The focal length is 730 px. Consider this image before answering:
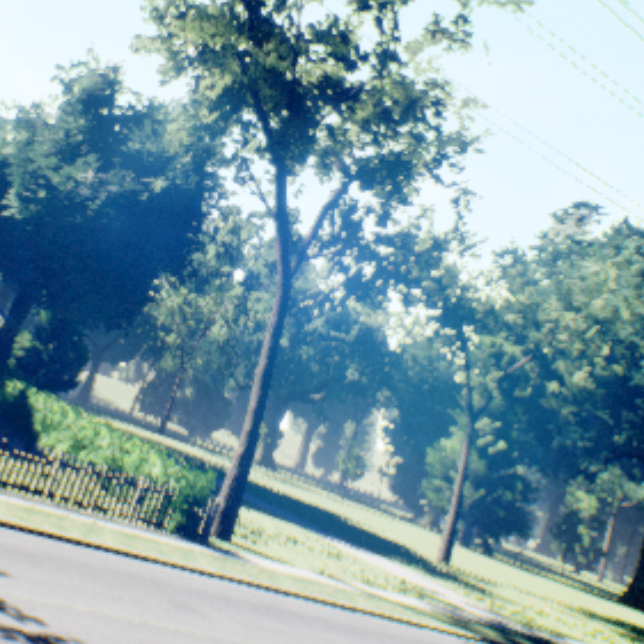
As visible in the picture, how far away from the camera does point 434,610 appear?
25.9 meters

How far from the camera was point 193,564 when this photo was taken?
1845cm

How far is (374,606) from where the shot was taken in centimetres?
2236

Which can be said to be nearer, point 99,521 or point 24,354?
point 99,521

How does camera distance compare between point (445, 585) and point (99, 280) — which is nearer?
point (445, 585)

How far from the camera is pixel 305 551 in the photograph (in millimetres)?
29646

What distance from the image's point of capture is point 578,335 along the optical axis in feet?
167

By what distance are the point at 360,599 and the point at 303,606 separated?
382 centimetres

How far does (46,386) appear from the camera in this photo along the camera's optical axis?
55.8 metres

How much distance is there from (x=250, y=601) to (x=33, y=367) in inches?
1666

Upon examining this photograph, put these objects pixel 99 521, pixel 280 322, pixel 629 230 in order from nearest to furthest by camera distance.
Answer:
pixel 99 521
pixel 280 322
pixel 629 230

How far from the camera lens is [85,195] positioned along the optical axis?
40885 millimetres

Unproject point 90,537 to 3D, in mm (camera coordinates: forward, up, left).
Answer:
(17103, -4650, 5258)

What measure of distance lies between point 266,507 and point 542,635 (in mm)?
16253

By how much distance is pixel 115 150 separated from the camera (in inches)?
1950

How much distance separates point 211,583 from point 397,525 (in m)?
55.2

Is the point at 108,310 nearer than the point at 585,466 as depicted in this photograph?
Yes

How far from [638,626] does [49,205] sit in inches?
1790

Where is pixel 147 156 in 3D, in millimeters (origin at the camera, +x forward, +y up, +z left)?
(46030, 10908, 11484)

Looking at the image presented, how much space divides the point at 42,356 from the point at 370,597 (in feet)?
124

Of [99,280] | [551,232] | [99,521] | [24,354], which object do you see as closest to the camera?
[99,521]

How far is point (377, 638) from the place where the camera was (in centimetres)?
1875

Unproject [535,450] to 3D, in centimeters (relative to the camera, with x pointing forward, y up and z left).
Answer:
(8224, -1220, -2141)
